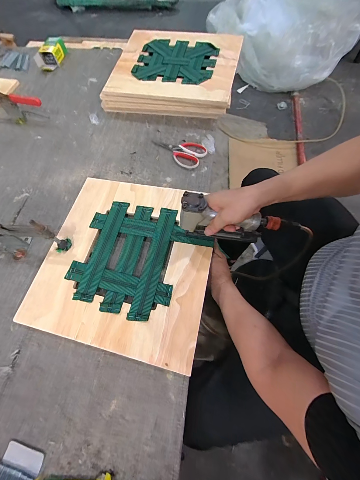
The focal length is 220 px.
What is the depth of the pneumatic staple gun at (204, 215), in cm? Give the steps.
Edge pixels: (181, 197), (278, 229)
True size across the view ≈ 22.8 cm
Size in the image = √((278 - 181)² + (229 - 197)²) = 102 px
Depth = focal length · true size / size in the image = 220 · 22.8 / 102 = 49.2 cm
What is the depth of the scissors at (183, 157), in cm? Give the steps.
Edge pixels: (155, 144), (203, 145)
True size across the view ≈ 15.7 cm
Size in the image = √((203 - 155)² + (145 - 144)²) = 48 px
Depth = focal length · true size / size in the image = 220 · 15.7 / 48 = 72.0 cm
